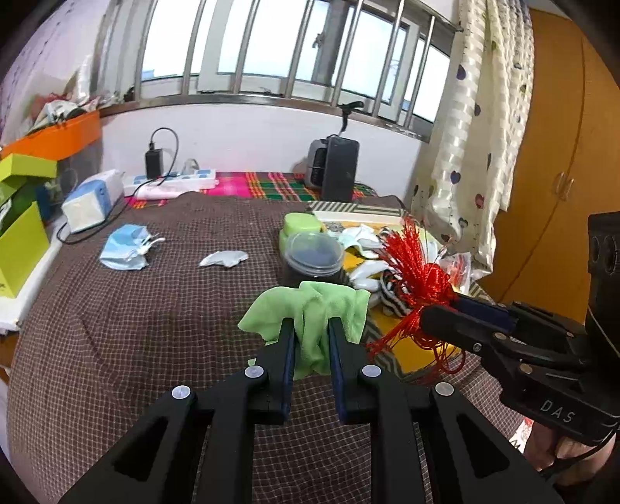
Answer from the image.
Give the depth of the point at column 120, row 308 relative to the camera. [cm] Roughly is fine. Depth: 21 cm.
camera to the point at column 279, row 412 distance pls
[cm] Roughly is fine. Approximately 6 cm.
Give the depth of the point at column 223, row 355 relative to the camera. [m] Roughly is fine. It's roughly 0.21 m from the lens.
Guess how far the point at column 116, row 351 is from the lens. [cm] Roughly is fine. Looks like 17 cm.
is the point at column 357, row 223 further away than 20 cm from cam yes
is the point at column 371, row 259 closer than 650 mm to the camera yes
